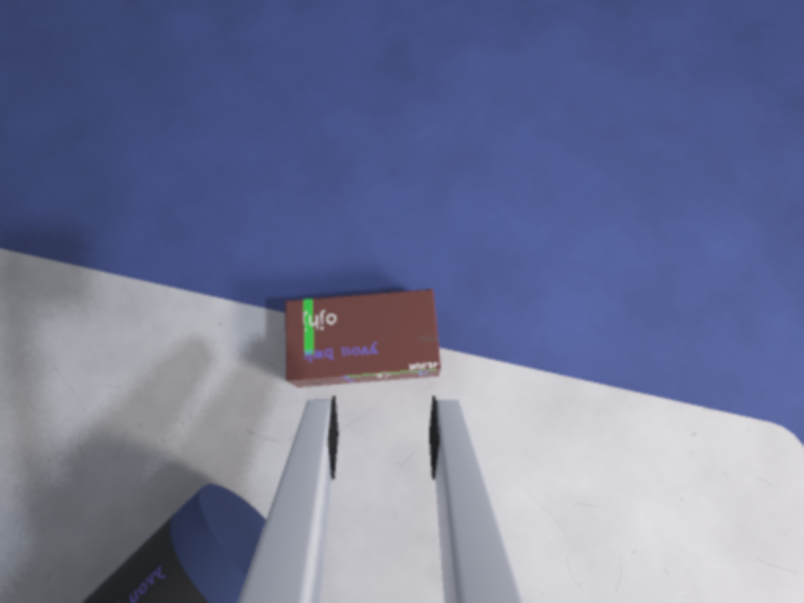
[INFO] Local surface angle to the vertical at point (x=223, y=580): 81 deg
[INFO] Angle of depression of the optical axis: 73 deg
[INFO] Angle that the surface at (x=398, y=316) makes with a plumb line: 90 deg
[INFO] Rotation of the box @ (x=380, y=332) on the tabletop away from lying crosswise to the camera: 4 deg
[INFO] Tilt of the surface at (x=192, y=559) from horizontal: 15 deg
